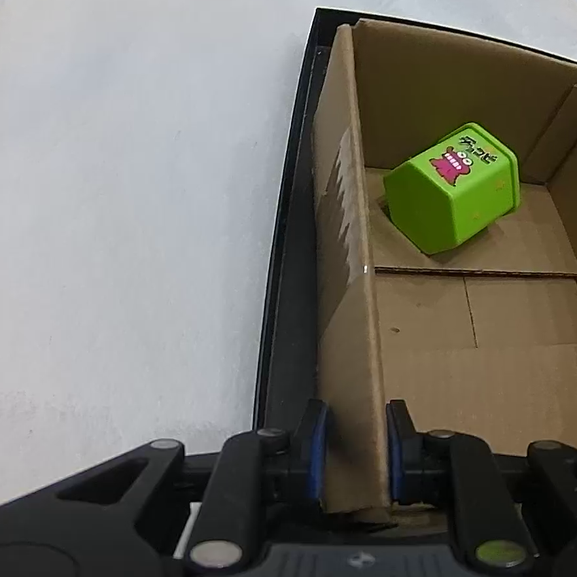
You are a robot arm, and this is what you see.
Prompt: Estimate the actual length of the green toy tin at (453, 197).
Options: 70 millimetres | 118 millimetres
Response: 70 millimetres

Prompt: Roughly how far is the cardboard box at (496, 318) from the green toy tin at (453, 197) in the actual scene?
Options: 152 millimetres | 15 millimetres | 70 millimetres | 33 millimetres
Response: 70 millimetres

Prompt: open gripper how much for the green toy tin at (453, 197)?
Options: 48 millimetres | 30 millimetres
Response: 48 millimetres

